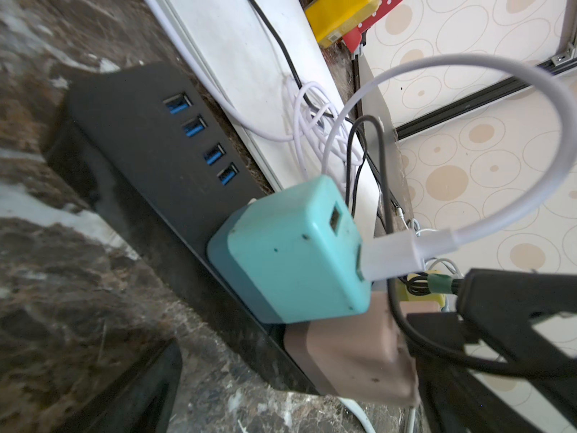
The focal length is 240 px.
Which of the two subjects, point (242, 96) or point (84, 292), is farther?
point (242, 96)

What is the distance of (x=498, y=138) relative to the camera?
64.7cm

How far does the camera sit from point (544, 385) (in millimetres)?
62

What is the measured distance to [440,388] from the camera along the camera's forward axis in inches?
3.06

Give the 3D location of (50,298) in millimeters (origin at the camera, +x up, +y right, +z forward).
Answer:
(-24, -74, 77)

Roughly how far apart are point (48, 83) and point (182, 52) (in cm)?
6.2

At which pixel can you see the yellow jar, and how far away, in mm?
(344, 14), 293 mm

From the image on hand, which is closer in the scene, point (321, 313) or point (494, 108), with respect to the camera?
point (321, 313)

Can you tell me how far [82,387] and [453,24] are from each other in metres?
0.81

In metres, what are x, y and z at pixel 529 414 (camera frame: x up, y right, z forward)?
(-0.362, 0.471, 0.463)

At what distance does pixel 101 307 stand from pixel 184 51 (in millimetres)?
119

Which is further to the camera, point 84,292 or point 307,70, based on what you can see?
point 307,70

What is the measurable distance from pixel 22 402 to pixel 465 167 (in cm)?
85.7

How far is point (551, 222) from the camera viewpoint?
1.736ft

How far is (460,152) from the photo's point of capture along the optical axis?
2.286 ft

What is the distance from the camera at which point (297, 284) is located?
0.09 m

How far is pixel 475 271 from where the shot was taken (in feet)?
0.26

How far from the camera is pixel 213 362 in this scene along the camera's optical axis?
114mm
